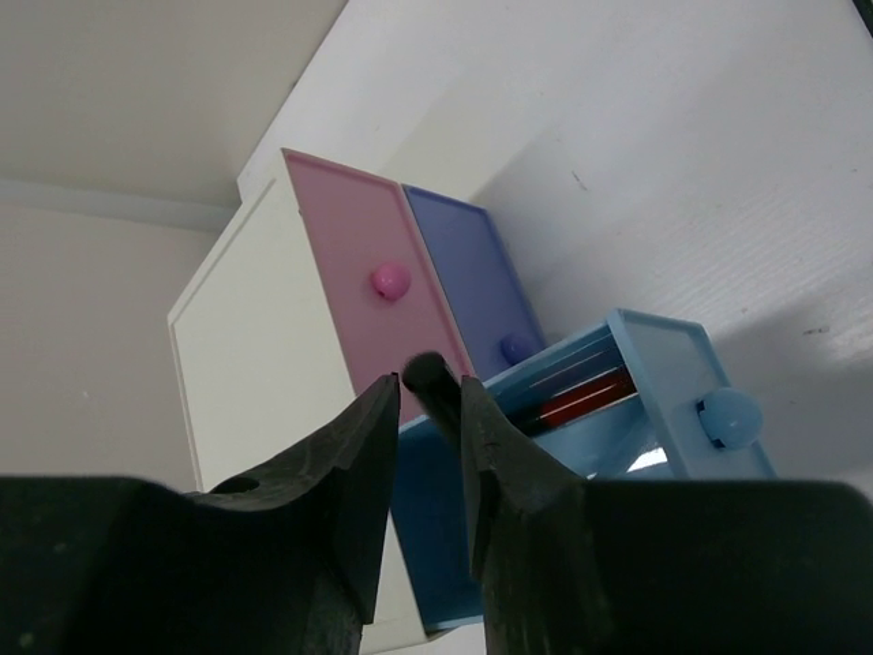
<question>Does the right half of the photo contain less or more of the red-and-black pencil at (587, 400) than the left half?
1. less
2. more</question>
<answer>2. more</answer>
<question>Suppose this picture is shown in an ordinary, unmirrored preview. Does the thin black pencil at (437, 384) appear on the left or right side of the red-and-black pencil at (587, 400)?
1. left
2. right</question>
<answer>1. left</answer>
